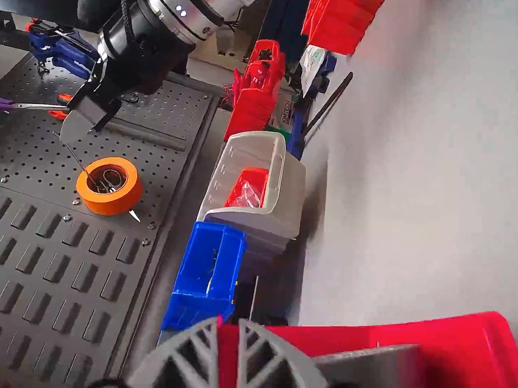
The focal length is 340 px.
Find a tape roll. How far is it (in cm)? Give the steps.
Location: (115, 202)
Opposite edges: (80, 197), (138, 176)
Span in the image = √((138 - 80)² + (197 - 176)²) = 62 px
Real span ≈ 11.0 cm
Distance from the camera = focal length · real span / span in the image = 340 · 11.0 / 62 = 60.3 cm
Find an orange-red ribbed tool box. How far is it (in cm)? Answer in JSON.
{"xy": [343, 6], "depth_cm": 46.2}
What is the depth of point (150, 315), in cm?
56.6
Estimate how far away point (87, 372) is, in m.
0.498
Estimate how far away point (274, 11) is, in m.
0.925
